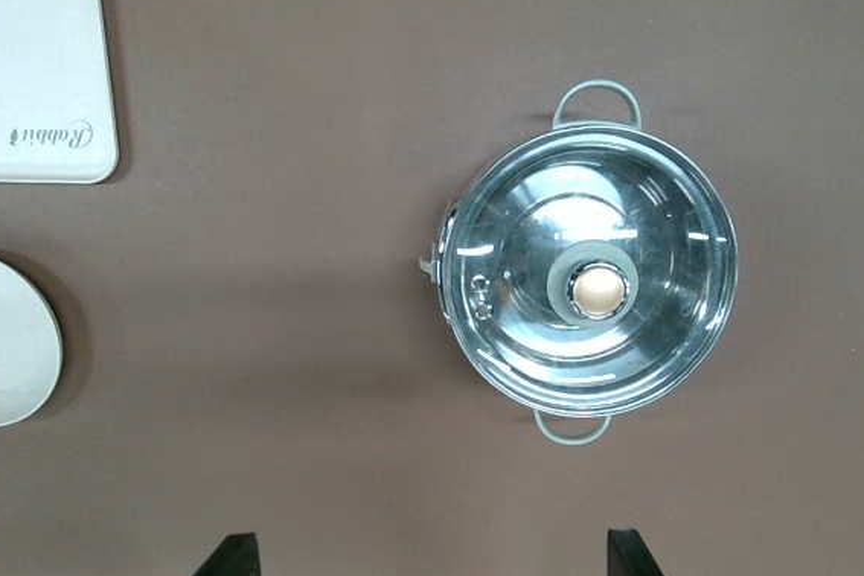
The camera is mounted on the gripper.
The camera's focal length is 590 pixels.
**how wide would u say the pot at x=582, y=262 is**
24.4 cm

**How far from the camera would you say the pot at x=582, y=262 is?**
44.1 cm

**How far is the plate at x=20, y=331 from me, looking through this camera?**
63.6 cm

